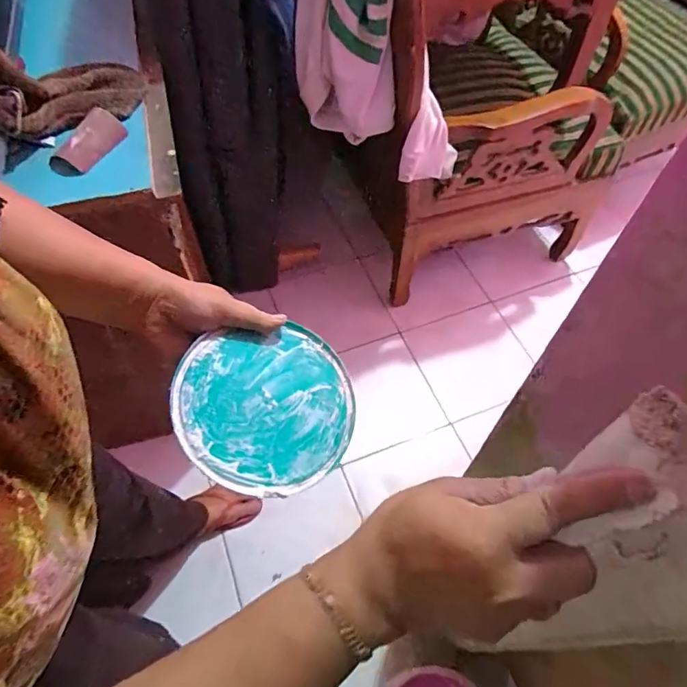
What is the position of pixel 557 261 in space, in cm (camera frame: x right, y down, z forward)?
(64.9, -24.7, 147.4)

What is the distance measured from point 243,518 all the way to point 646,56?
157.1 centimetres

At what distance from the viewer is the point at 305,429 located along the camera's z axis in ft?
1.428

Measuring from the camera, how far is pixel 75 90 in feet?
2.276

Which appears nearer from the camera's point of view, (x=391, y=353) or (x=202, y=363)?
(x=202, y=363)

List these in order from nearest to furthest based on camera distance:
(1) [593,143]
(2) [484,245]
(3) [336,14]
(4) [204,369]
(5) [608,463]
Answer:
(5) [608,463] < (4) [204,369] < (3) [336,14] < (1) [593,143] < (2) [484,245]

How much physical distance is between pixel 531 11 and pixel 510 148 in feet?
1.995

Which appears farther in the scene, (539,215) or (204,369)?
(539,215)

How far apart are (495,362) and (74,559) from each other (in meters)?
1.194

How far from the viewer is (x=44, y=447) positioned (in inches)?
11.88

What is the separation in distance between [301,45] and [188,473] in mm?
907

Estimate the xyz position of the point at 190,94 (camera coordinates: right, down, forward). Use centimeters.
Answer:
(-31.3, -51.0, 99.9)

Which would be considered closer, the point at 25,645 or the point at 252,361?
the point at 25,645

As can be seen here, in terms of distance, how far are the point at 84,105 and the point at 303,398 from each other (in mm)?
567

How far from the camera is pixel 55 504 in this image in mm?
308

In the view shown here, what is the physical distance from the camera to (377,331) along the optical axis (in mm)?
1362

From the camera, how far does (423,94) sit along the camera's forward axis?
0.865 metres

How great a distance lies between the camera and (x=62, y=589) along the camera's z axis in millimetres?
287

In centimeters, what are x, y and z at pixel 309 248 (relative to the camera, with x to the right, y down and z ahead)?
(-9.6, -26.6, 136.1)

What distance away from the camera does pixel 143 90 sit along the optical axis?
2.486ft

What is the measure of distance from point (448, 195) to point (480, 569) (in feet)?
3.300

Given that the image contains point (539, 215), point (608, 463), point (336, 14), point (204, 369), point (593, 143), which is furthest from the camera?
point (539, 215)

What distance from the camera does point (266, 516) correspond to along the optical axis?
1098 millimetres
